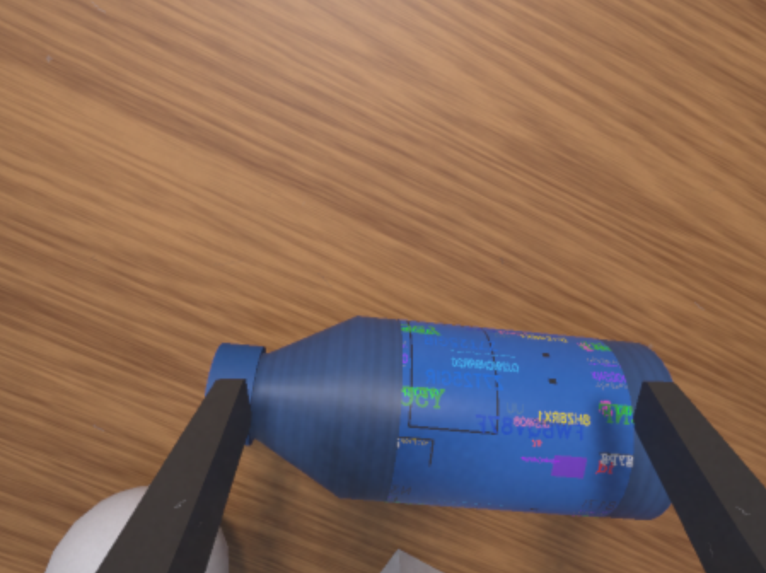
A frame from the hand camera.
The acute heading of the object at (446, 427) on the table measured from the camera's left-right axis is 7 deg.
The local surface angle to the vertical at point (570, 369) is 30 deg.
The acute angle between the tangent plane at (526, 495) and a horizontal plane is 23 deg.
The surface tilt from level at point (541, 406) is 35 deg.
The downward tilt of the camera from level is 74 deg.
